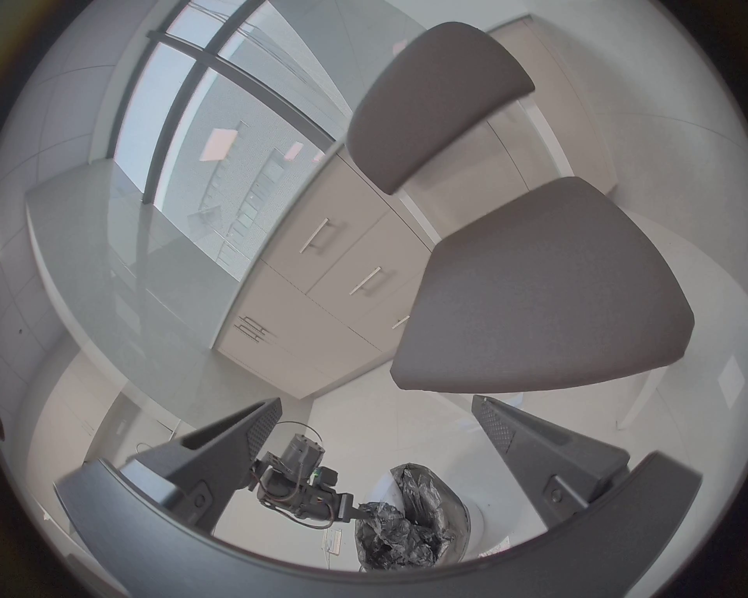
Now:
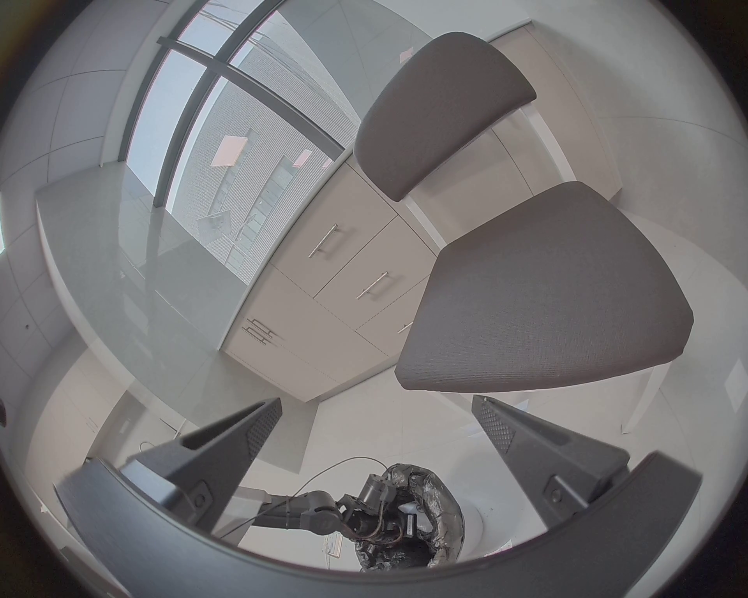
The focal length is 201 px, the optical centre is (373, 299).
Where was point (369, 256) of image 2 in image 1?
[362, 251]
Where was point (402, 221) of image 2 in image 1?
[395, 215]
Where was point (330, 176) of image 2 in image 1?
[322, 168]
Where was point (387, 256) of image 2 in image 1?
[381, 251]
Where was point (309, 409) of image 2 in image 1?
[304, 406]
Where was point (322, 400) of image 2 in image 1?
[317, 396]
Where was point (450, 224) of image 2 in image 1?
[445, 218]
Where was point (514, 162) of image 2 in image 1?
[510, 156]
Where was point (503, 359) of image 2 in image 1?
[502, 360]
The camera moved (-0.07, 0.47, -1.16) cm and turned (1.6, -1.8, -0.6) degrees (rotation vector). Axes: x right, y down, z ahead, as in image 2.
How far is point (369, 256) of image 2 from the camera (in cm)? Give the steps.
Match in image 1: (362, 251)
Lens distortion: small
Corrected for the turn = (362, 251) rotated by (-1.6, 1.8, 0.6) degrees = (369, 257)
Disparity in y = 257 - 256 = 1 px, too small to triangulate
Estimated depth: about 65.7 cm
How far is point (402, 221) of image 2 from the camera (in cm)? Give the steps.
Match in image 1: (395, 215)
Lens distortion: small
Corrected for the turn = (395, 215) rotated by (-1.6, 1.8, 0.6) degrees = (402, 221)
Disparity in x = 402 - 402 = 0 px, too small to triangulate
Estimated depth: about 58.3 cm
